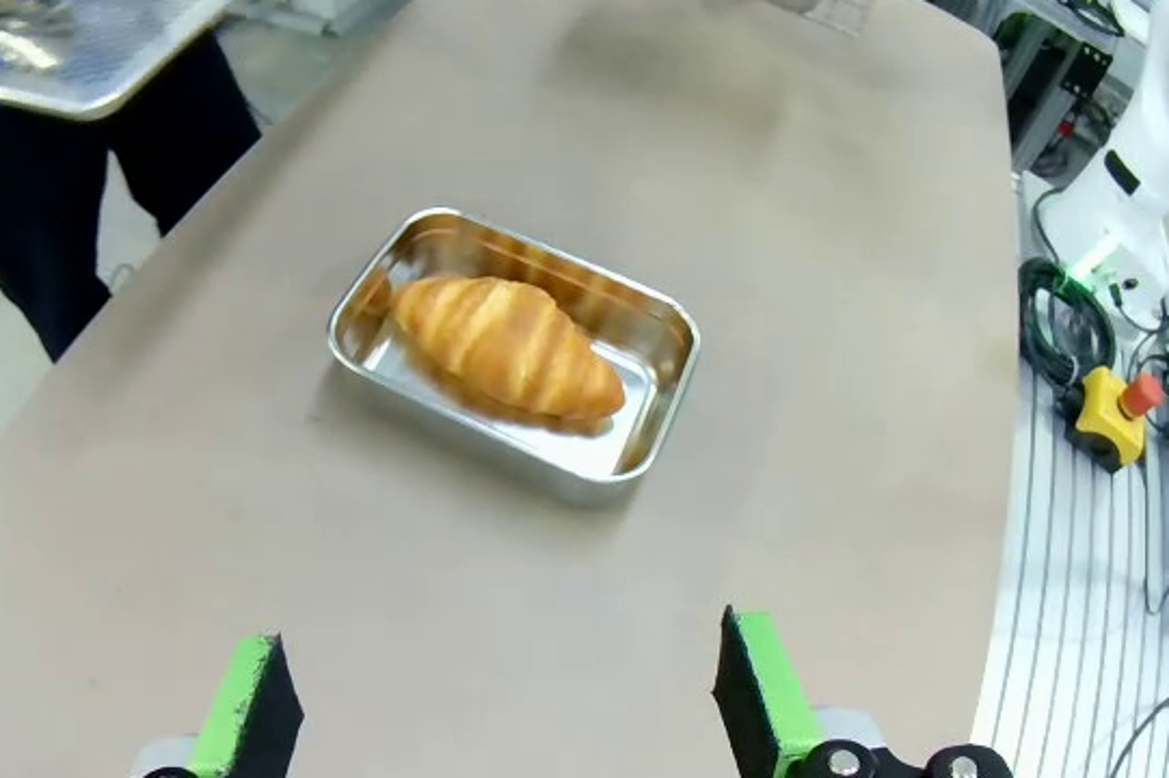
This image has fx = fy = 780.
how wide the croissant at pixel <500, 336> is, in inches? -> 2.7 in.
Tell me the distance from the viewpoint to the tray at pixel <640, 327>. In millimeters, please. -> 452 mm.
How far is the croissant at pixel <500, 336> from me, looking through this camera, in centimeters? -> 42.9 cm.
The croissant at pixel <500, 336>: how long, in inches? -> 5.5 in.
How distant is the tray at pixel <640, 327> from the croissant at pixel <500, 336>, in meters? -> 0.086 m.
